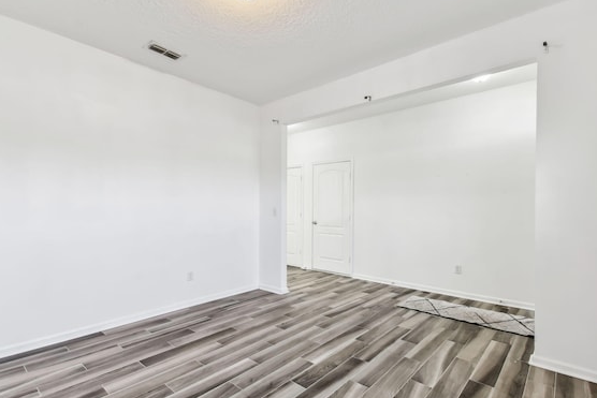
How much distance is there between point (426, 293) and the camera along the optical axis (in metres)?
4.52

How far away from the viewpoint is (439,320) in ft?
11.3

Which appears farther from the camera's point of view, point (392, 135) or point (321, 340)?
point (392, 135)

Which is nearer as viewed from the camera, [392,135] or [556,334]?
[556,334]

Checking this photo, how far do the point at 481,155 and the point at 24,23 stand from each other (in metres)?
5.32

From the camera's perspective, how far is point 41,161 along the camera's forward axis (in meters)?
2.65

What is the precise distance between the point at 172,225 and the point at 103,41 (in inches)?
80.1

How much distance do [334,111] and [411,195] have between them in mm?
1979

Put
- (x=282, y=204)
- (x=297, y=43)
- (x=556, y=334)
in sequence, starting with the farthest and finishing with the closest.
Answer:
(x=282, y=204)
(x=297, y=43)
(x=556, y=334)

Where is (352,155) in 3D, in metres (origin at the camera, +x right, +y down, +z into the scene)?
(0.99, -0.80, 5.63)

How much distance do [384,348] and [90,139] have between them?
3494 mm

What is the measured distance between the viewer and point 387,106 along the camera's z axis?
478 centimetres

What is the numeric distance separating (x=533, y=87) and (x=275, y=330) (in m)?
4.29

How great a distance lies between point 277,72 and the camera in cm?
360

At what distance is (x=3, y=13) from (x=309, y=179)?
15.7ft

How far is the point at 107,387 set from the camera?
203cm

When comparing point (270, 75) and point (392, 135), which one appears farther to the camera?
point (392, 135)

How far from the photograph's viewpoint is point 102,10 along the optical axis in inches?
95.6

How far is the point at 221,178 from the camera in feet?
13.9

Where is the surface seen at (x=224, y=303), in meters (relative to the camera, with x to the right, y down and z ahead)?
(-0.99, 1.40, 3.95)

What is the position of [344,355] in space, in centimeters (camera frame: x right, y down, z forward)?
(39, 136, 257)

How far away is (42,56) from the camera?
2.69 metres

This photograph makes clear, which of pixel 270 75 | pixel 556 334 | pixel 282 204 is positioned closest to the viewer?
pixel 556 334
